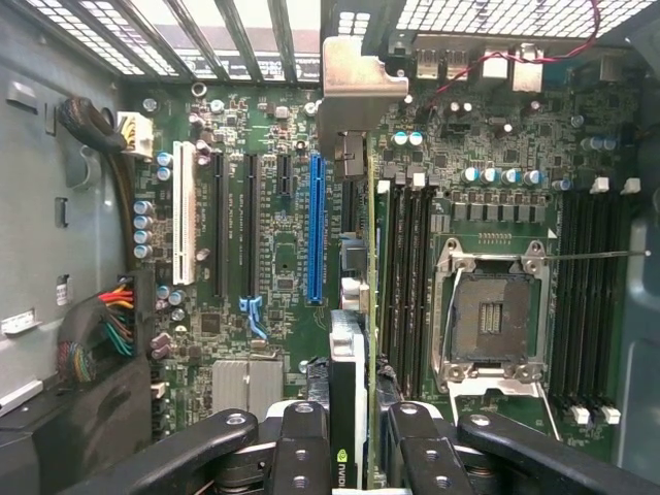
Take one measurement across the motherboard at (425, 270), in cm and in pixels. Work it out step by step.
True size ≈ 30.0 cm
Edges: (155, 271), (620, 270)
Size in pixels = √((620 − 155)² + (271 − 270)²) = 465 px
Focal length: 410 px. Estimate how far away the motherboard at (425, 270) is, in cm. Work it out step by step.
Depth = focal length × true size ÷ size in pixels = 410 × 30.0 ÷ 465 = 26.5 cm
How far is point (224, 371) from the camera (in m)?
0.260
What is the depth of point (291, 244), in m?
0.260
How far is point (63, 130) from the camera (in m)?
0.196
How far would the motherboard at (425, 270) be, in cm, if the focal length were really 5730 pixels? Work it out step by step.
Depth = focal length × true size ÷ size in pixels = 5730 × 30.0 ÷ 465 = 369.7 cm
